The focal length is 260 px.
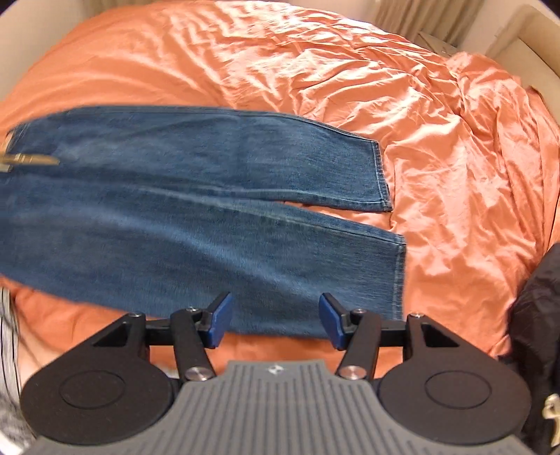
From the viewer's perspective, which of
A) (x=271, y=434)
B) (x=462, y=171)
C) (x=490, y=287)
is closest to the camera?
(x=271, y=434)

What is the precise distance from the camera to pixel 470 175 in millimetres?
478

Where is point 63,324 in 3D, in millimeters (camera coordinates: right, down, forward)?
(-327, 139, 285)

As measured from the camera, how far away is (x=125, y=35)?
0.596 metres

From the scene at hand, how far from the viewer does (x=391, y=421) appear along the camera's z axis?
3.8cm

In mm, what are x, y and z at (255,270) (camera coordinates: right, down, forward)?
(-28, 48, 346)

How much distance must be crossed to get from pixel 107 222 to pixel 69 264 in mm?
99

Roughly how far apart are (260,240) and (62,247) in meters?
0.336

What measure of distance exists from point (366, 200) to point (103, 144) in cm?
51.4

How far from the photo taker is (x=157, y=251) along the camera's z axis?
1.150ft

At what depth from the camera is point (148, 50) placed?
0.556 meters

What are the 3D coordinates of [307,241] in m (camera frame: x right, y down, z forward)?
(0.045, 0.011, 0.375)

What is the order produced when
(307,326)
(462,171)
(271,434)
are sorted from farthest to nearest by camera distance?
1. (462,171)
2. (307,326)
3. (271,434)

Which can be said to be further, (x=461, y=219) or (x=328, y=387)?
(x=461, y=219)

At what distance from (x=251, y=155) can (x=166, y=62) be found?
0.404m

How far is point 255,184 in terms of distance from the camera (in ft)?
1.352

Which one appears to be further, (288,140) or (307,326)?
(288,140)

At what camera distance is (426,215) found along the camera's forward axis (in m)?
0.430

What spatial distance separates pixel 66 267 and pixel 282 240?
0.354 meters

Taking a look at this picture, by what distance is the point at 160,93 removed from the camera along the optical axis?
484 millimetres

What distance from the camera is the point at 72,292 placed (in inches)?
12.08

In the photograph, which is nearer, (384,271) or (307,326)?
(307,326)

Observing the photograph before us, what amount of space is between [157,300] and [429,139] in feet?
2.014
